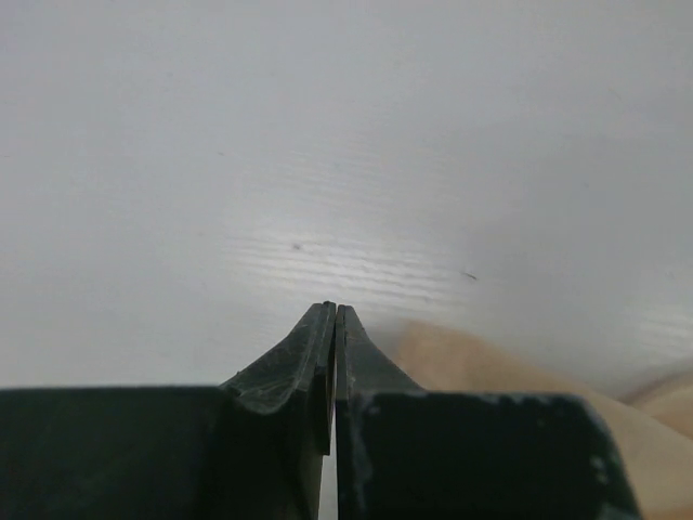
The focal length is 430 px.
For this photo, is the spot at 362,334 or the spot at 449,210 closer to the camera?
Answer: For the spot at 362,334 versus the spot at 449,210, closer to the camera is the spot at 362,334.
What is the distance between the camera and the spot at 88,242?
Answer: From where the picture was taken, the spot at 88,242 is about 23.9 cm away.
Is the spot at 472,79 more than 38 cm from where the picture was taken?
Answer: no
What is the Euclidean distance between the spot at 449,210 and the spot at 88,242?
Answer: The direct distance between the spot at 449,210 and the spot at 88,242 works out to 20.2 cm.
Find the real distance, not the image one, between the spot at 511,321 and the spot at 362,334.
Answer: The spot at 511,321 and the spot at 362,334 sit about 12.3 cm from each other.
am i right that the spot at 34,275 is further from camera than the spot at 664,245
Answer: yes
